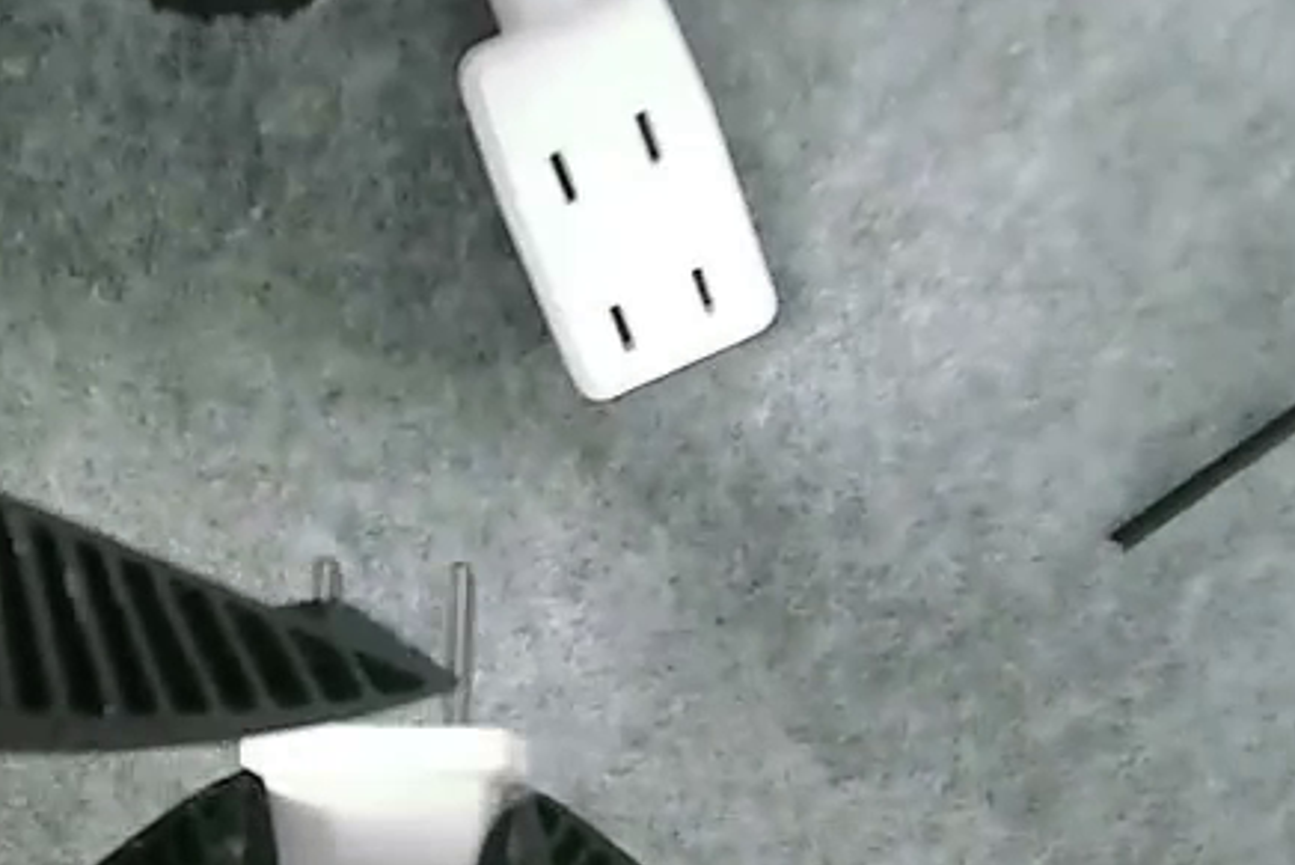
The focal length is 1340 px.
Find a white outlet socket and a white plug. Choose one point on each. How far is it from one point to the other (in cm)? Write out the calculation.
White outlet socket: pixel (625, 182), depth ≈ 17.5 cm
White plug: pixel (369, 851), depth ≈ 11.4 cm
Offset in the image plane ≈ 8.2 cm
Depth offset = 17.5 - 11.4 = 6.1 cm
Total distance = sqrt(offset in the image plane^2 + depth offset^2) = sqrt(8.2^2 + 6.1^2) = 10.2 cm
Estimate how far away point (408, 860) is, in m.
0.114
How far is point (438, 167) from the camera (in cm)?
19.2
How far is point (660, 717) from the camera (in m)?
0.230
